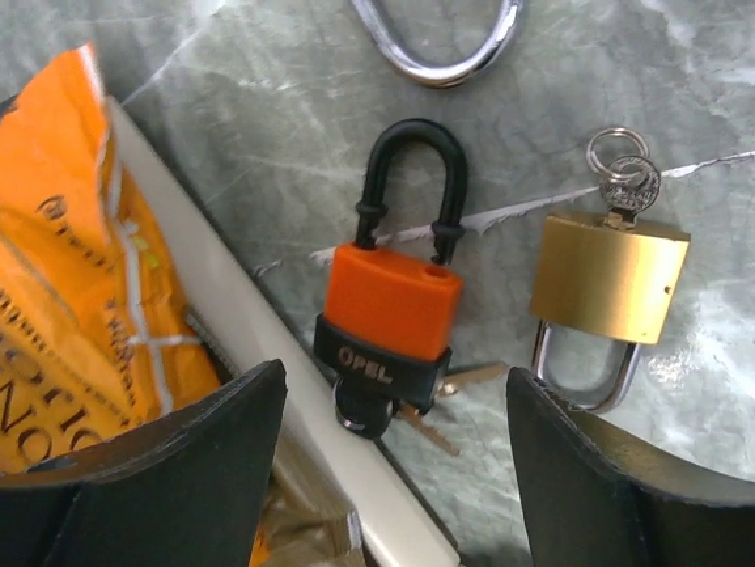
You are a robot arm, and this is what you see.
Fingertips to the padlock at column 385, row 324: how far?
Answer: Close to 2.0 cm.
